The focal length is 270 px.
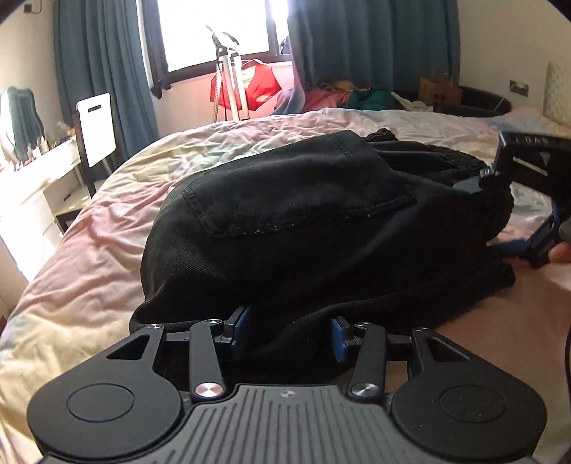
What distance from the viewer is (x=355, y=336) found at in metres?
0.101

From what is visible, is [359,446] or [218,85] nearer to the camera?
[359,446]

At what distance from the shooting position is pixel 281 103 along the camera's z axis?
1347 millimetres

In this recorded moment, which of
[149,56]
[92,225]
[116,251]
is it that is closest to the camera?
[116,251]

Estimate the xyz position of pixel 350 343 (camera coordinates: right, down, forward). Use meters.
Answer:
(0.024, 0.036, 0.095)

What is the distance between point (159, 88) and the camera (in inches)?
56.05

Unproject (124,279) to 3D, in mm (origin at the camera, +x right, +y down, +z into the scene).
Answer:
(-183, 34, 254)

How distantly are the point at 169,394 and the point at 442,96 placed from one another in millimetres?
2036

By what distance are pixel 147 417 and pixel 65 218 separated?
160.7 centimetres

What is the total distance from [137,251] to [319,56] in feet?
5.331

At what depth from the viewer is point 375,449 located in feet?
0.132

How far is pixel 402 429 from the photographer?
45 millimetres

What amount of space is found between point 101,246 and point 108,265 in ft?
0.169

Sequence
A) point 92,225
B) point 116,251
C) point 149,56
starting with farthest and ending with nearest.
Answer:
point 149,56 → point 92,225 → point 116,251

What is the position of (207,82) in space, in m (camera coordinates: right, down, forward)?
(-0.550, -1.113, 1.475)

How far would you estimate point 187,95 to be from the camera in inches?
58.78

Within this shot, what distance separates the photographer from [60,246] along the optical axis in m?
0.327

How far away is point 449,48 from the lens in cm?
134.0

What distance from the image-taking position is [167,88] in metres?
1.438

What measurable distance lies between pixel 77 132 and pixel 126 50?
0.810m

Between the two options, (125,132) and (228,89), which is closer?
(228,89)

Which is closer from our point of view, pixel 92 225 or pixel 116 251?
pixel 116 251

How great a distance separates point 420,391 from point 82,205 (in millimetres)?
1526
